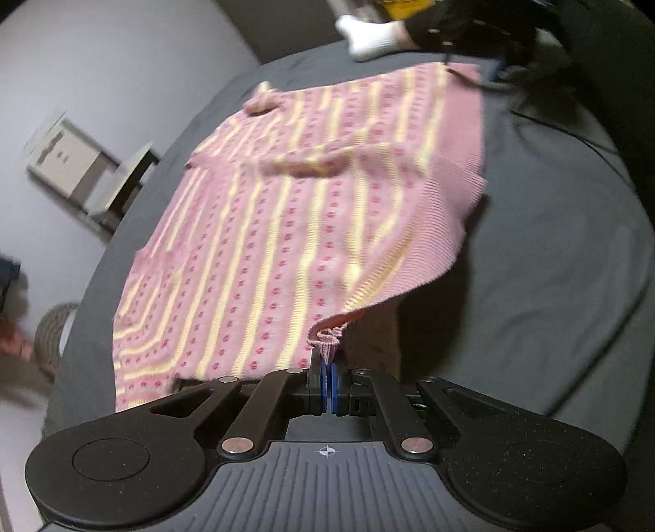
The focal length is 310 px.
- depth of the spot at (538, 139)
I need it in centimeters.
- About 27 cm.
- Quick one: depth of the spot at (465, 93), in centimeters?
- About 35 cm.
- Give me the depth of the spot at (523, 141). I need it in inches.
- About 11 in.
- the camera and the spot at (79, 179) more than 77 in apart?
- No.
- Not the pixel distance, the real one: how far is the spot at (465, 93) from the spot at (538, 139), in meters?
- About 0.14 m.
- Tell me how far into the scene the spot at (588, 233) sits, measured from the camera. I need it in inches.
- About 8 in.
